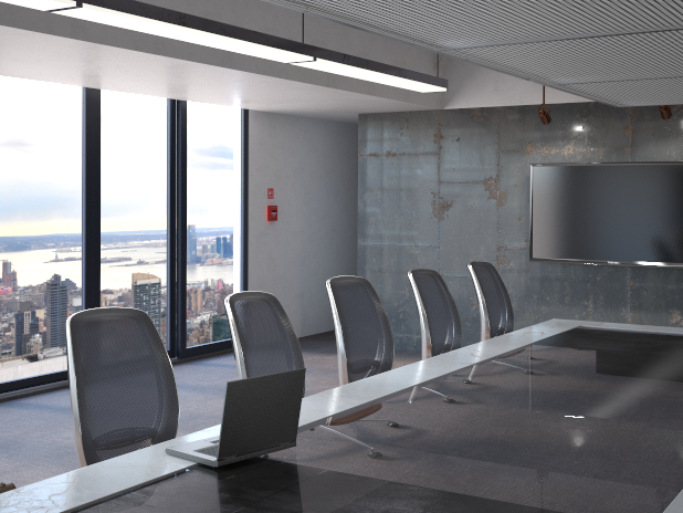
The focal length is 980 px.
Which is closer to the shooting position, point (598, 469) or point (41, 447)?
point (598, 469)

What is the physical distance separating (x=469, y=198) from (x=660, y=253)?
1.96 m

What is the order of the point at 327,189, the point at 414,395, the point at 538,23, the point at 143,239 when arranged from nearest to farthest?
the point at 538,23 → the point at 414,395 → the point at 143,239 → the point at 327,189

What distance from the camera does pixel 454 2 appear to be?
353 centimetres

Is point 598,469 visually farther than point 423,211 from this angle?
No

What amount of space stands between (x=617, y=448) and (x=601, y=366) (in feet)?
5.69

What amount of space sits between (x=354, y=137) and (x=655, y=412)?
8.65 metres

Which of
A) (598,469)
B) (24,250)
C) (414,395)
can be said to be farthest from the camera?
(24,250)

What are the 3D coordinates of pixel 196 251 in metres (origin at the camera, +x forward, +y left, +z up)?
(9.73, 1.45, 0.05)

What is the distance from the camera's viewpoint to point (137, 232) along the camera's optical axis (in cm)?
905

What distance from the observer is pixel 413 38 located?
14.1 ft

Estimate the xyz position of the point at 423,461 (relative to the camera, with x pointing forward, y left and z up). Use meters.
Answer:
(3.27, -0.27, -0.67)

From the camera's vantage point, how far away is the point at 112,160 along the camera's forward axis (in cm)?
872

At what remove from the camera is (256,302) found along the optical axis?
4595 mm

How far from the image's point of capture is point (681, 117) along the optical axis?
29.7ft

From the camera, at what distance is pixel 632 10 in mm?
3706

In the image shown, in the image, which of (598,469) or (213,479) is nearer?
(213,479)

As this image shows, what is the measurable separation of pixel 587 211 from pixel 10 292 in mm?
5280

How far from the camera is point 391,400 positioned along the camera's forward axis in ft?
13.9

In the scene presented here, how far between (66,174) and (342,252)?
4.67m

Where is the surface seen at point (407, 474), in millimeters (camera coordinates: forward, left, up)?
(3112, -202, -677)

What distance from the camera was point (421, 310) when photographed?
6.00 metres

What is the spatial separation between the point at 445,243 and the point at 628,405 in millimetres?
6078
